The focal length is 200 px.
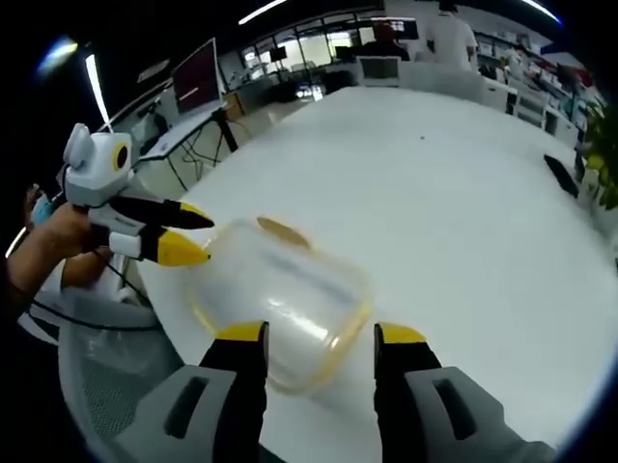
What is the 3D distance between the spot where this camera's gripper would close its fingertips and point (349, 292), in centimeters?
8.5

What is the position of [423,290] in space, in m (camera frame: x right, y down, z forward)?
(0.111, 0.059, 0.189)

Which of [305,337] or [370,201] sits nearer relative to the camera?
[305,337]

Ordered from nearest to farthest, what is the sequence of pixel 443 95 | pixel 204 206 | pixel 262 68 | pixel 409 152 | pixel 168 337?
pixel 168 337 < pixel 409 152 < pixel 204 206 < pixel 443 95 < pixel 262 68

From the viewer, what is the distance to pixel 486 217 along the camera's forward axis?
0.22 meters

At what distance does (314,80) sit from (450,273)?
5.22m

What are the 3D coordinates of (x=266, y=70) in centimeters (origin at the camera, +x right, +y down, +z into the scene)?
(-131.1, -417.3, 383.8)

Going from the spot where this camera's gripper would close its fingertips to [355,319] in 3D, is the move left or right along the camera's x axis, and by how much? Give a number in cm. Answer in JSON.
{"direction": "right", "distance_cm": 2.7}

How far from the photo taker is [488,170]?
0.28 meters

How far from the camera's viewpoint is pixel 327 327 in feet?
0.62

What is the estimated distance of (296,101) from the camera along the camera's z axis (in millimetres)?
3807

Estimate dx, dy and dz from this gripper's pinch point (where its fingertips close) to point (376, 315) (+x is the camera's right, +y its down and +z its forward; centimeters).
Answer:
(4.7, 2.6, 5.9)

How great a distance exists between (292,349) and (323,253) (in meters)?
0.12

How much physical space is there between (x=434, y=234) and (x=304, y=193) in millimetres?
209

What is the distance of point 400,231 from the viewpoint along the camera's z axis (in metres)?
0.24

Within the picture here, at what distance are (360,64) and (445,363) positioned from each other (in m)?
2.34

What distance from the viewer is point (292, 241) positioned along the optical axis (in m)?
0.27

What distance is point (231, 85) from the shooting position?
4001 mm

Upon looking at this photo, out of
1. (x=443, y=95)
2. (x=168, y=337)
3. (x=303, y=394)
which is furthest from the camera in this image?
(x=443, y=95)

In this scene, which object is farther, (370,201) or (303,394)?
(370,201)

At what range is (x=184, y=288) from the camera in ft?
0.85

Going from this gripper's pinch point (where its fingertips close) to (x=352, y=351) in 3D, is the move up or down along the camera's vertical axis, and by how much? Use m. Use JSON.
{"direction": "down", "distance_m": 0.055}

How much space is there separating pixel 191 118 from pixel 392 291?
0.77 metres

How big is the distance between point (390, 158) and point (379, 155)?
2.3 centimetres

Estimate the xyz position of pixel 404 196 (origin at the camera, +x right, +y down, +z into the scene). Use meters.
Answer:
(0.127, -0.057, 0.279)

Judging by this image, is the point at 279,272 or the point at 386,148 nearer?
the point at 279,272

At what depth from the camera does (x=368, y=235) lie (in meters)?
0.25
